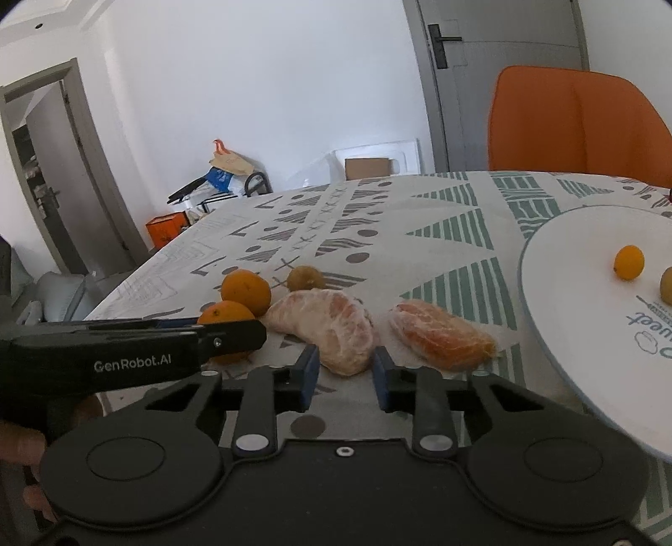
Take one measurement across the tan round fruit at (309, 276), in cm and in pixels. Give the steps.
Real span ≈ 2.7 cm
Edges: (286, 279), (323, 275)
Span in pixels = √((323 − 286)² + (279 − 275)²) = 37 px
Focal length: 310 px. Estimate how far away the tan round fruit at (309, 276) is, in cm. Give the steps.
Distance = focal length × real span ÷ span in pixels = 310 × 2.7 ÷ 37 = 22.6 cm
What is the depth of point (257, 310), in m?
0.213
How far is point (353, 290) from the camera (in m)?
0.226
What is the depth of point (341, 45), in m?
1.258
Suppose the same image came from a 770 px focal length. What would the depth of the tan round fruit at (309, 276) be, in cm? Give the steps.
Distance = focal length × real span ÷ span in pixels = 770 × 2.7 ÷ 37 = 56.2 cm
